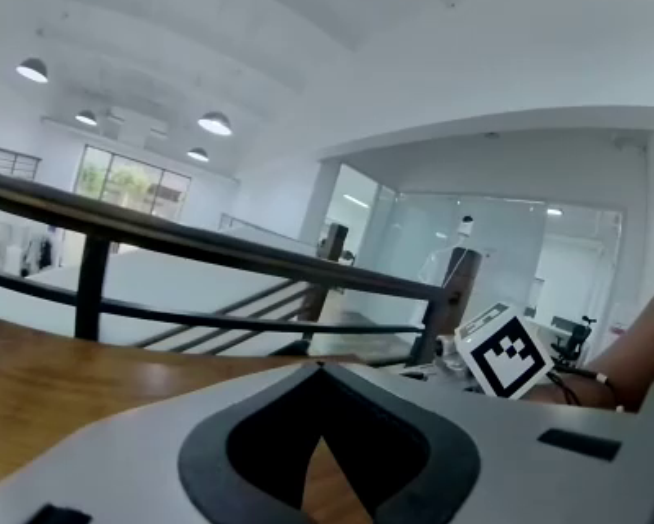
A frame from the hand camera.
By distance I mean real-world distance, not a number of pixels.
The point at [182, 117] and the point at [139, 218] are 660 centimeters apart.
When the point at [476, 287] and the point at [182, 117] are compared by distance to the camera, the closer is the point at [476, 287].
Relative to the camera, the point at [139, 218] sits at a depth of 48 centimeters.
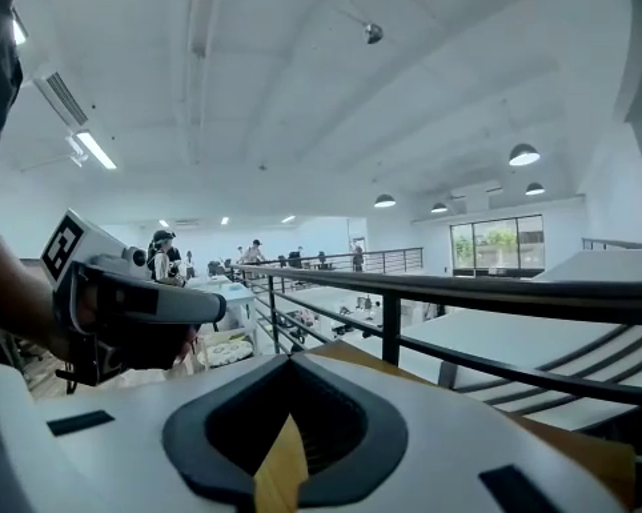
The point at [325, 199] and the point at [445, 167] are 381 centimeters apart.
When the point at [326, 239] and the point at [328, 191] are compared by distance to the camera, the closer is the point at [328, 191].
Relative to the camera, the point at [394, 171] sits at a depth of 574 centimeters.
